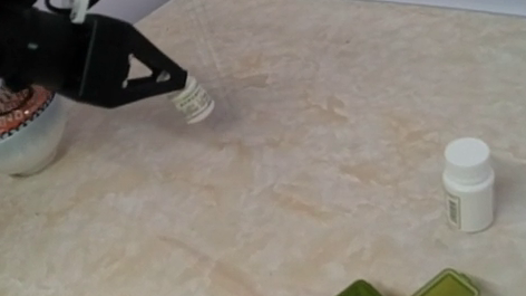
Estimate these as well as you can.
need distance the lid near (450, 292) to the small white pill bottle near (469, 177) -> 7.3 centimeters
Would you mind estimating how wide the small white pill bottle near (469, 177) is? -> 3.2 centimeters
what is distance of the small white pill bottle near (469, 177) to the camera -> 33.9 centimeters
